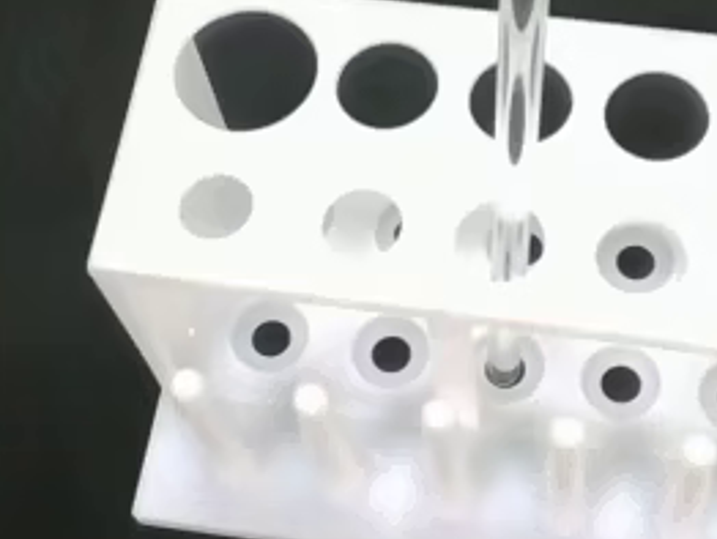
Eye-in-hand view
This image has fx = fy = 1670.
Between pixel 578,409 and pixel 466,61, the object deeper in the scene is pixel 578,409.
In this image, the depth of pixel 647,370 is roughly 409 mm.
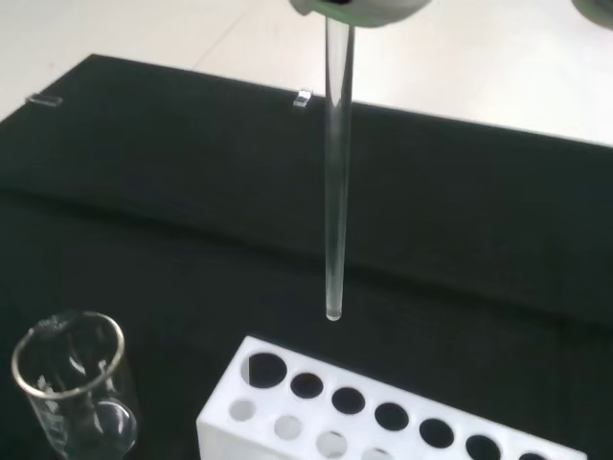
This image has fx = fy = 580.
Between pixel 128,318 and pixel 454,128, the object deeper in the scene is pixel 454,128.
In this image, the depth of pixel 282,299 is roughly 549 mm.
